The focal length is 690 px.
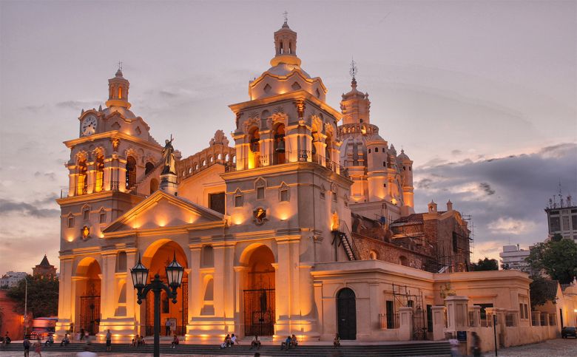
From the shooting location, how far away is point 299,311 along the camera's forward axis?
42.1m

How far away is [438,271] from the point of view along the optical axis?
67625 mm

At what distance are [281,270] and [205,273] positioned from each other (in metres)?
6.10

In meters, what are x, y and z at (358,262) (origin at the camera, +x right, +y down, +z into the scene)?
(4.23, 5.10, 41.59)

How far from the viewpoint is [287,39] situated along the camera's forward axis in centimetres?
4969

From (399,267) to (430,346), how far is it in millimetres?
8008

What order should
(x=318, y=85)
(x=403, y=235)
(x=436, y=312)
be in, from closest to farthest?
(x=436, y=312)
(x=318, y=85)
(x=403, y=235)

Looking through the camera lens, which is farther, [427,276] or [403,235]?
[403,235]

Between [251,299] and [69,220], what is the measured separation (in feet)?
57.6

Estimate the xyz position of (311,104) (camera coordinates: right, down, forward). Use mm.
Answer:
(1566, -4971, 46188)

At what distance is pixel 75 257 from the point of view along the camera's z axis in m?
53.5

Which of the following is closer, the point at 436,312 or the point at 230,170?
the point at 436,312

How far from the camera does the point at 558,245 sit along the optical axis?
75.8 meters

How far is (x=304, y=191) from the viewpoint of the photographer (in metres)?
43.7

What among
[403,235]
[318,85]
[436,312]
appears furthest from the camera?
[403,235]

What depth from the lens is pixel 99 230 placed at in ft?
173

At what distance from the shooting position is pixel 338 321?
136 ft

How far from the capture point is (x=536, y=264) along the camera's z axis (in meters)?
78.2

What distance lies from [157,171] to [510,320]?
2970 cm

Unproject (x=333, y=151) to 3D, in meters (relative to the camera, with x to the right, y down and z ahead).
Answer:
(3.15, -1.88, 48.44)

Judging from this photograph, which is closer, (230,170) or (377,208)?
(230,170)

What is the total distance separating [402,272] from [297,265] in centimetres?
721

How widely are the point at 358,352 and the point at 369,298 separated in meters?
5.03
